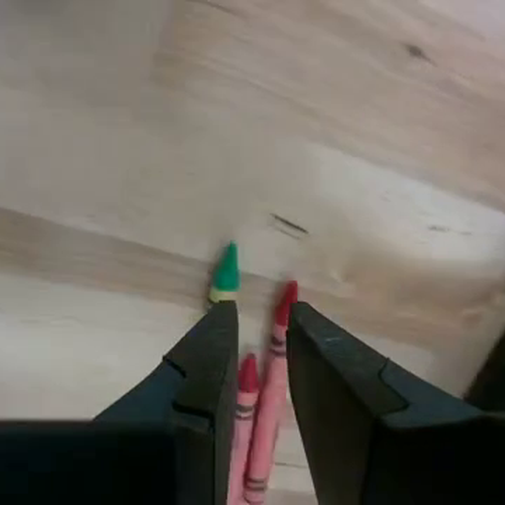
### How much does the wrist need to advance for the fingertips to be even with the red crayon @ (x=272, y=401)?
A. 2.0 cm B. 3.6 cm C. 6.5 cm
B.

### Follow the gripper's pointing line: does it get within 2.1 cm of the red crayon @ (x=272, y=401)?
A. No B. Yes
A.

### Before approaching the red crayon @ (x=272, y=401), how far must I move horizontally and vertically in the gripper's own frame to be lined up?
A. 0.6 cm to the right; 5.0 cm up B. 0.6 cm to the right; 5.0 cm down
B.

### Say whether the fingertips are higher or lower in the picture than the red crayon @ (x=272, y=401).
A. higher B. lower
A.

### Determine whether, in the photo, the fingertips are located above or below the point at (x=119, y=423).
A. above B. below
A.

